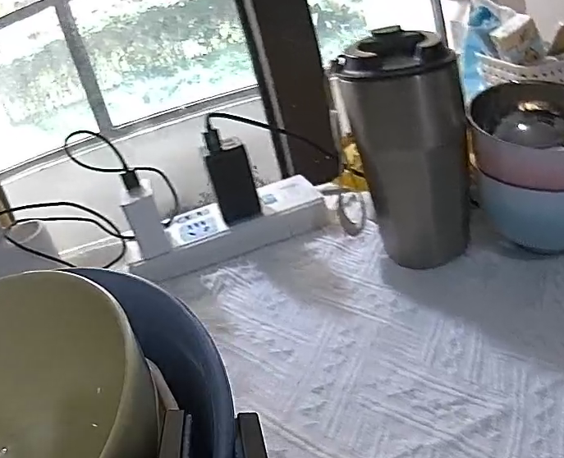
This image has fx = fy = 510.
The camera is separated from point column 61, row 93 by 184.5 centimeters.
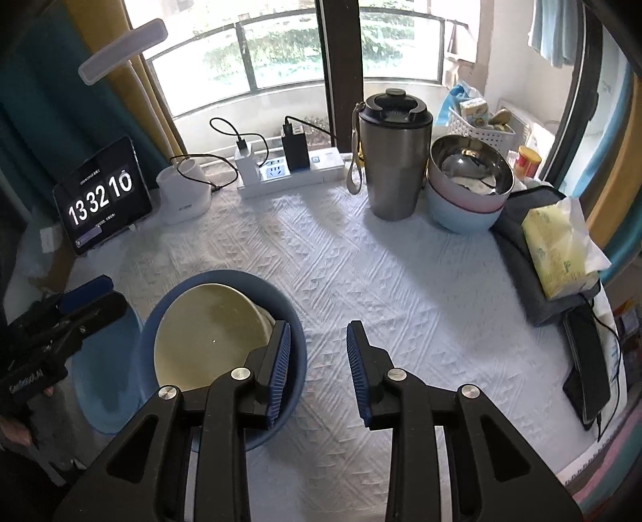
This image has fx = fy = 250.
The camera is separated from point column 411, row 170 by 26.4 centimeters.
